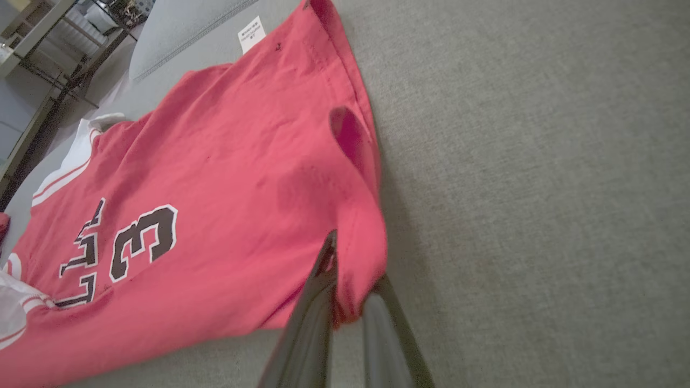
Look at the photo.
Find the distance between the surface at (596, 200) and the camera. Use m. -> 0.108
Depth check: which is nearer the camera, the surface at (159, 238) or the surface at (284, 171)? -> surface at (284, 171)
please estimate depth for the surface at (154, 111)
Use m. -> 0.225
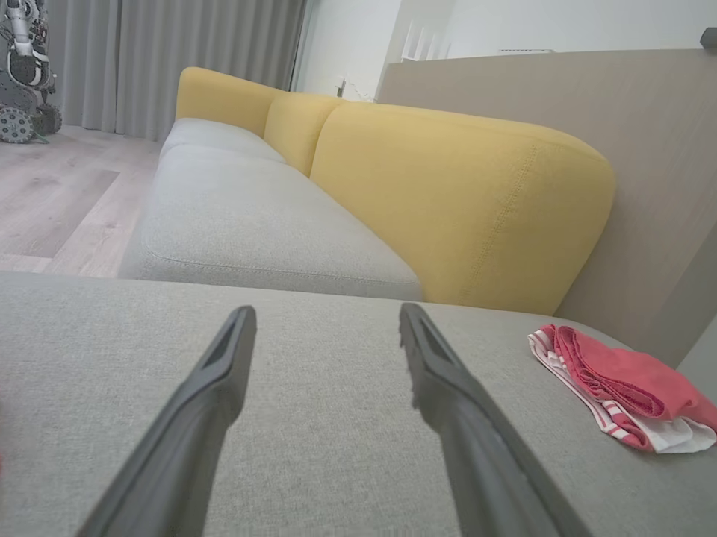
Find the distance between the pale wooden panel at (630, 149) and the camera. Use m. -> 0.808
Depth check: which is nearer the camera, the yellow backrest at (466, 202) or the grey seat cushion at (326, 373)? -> grey seat cushion
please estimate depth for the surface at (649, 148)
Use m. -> 0.775
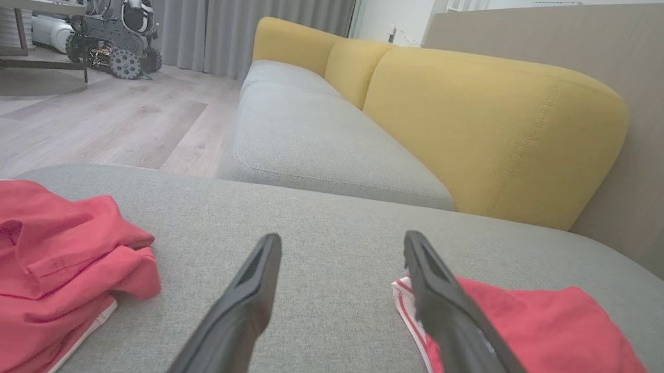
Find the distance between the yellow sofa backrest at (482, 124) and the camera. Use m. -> 0.806
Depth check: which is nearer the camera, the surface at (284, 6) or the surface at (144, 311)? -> surface at (144, 311)
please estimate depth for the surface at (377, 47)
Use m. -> 1.720
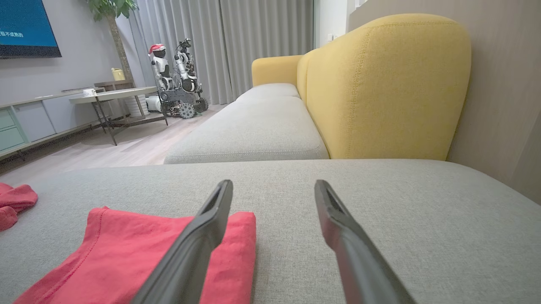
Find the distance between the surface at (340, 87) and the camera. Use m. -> 0.586
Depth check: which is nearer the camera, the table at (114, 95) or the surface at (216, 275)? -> surface at (216, 275)
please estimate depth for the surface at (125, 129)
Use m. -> 2.514
